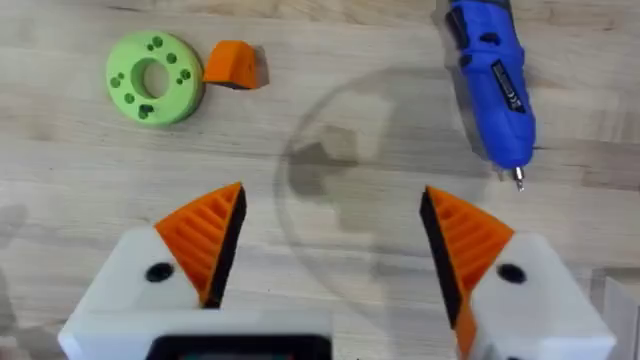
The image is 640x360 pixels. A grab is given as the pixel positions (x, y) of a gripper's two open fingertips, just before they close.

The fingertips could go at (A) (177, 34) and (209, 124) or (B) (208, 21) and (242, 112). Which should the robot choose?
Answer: B

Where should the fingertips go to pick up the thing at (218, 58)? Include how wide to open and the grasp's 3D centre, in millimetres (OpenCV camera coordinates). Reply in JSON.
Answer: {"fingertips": [[191, 59], [265, 66]], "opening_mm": 62, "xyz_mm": [-80, -93, 304]}

